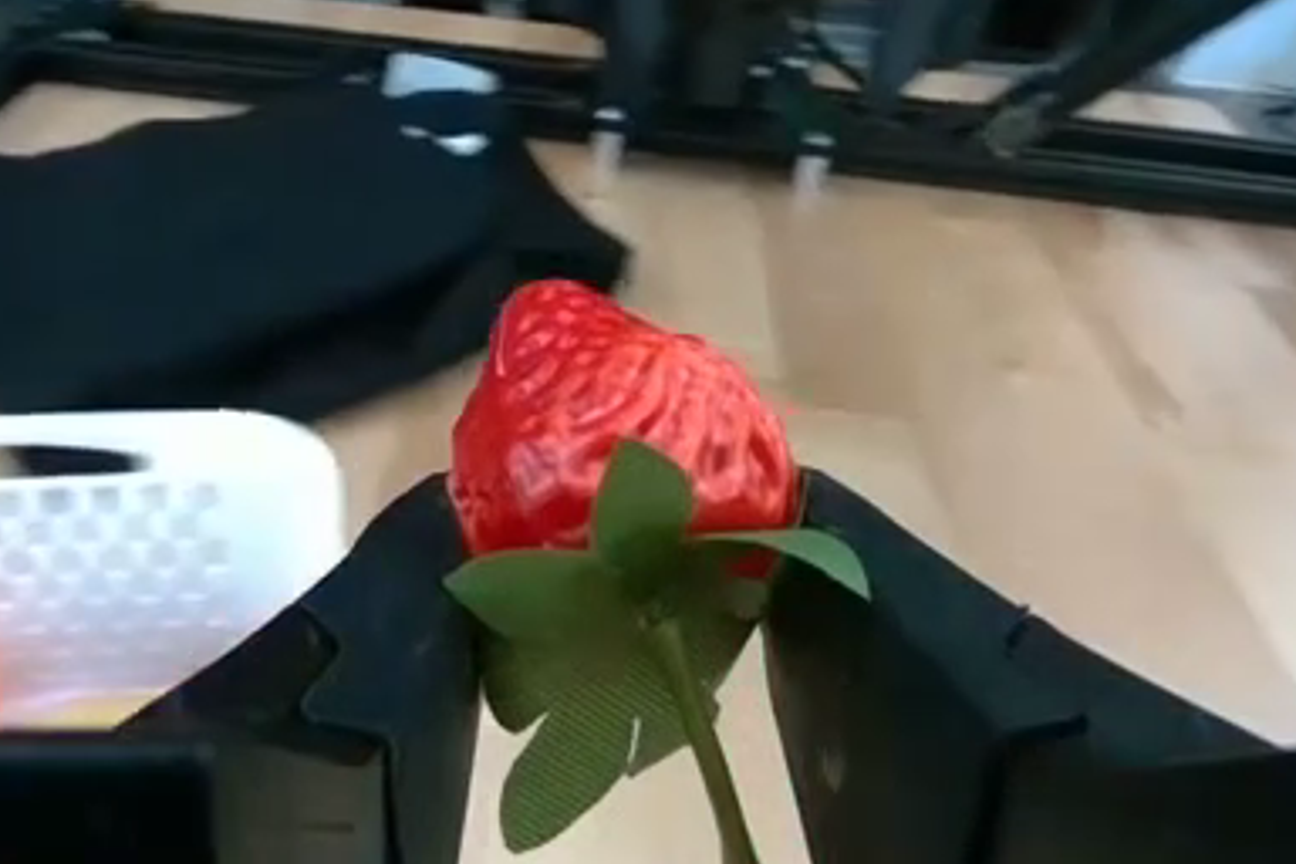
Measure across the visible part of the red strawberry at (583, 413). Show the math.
True size: about 2.6 cm
Edge pixels: (455, 422), (762, 401)
Size in the image = sqrt((762 - 455)^2 + (422 - 401)^2) = 308 px
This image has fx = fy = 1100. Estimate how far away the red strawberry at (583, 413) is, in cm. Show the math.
Distance = focal length * true size / size in the image = 1100 * 2.6 / 308 = 9.3 cm
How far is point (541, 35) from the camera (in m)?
0.677
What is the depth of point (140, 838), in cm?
3.5
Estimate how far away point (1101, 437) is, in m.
0.417
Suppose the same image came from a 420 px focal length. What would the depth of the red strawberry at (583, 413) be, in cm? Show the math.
Distance = focal length * true size / size in the image = 420 * 2.6 / 308 = 3.5 cm
